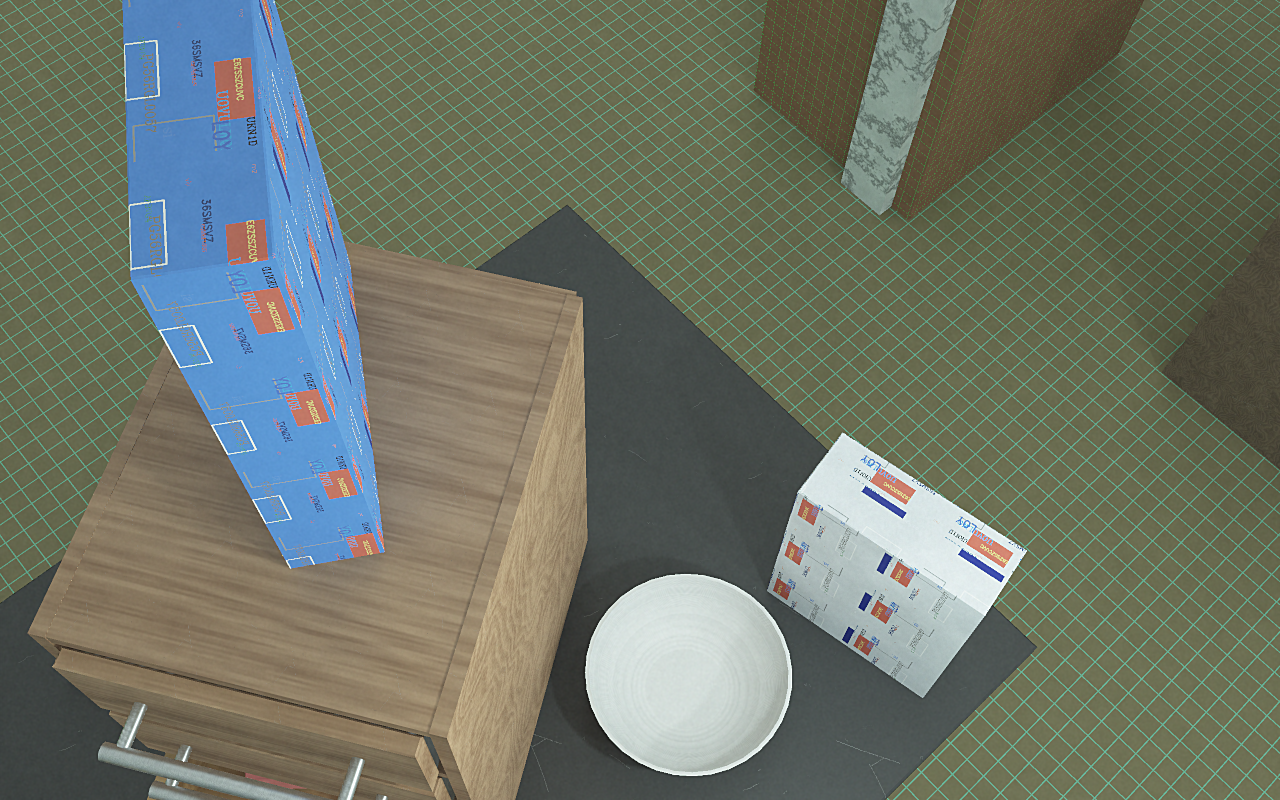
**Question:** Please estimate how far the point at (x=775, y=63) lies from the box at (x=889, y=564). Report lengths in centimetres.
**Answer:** 161.1 centimeters.

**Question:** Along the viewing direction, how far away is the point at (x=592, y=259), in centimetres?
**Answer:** 134.1 centimeters.

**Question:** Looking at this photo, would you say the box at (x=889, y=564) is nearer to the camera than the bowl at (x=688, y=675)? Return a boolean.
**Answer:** True

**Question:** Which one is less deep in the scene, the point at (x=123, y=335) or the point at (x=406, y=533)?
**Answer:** The point at (x=406, y=533).

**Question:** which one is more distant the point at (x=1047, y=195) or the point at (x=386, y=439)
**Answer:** The point at (x=1047, y=195).

